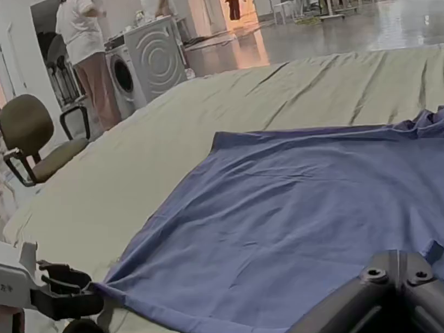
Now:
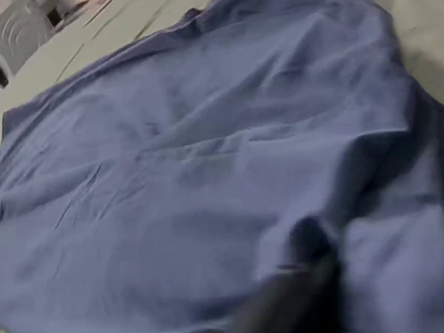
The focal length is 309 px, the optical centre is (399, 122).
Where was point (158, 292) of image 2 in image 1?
[437, 239]
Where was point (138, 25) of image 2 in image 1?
[348, 109]
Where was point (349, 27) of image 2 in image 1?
out of view
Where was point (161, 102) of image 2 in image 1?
[413, 170]
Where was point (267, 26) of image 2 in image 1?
out of view
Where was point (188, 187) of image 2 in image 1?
out of view
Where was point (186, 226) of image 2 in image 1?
out of view
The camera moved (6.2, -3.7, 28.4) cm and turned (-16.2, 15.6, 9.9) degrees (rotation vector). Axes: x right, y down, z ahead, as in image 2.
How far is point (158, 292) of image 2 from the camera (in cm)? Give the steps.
In image 1: (437, 239)
Lens distortion: too large to triangulate
Estimated depth ≈ 9.1 cm
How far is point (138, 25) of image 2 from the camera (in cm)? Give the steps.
In image 1: (348, 109)
Lens distortion: too large to triangulate
Estimated depth ≈ 33.3 cm
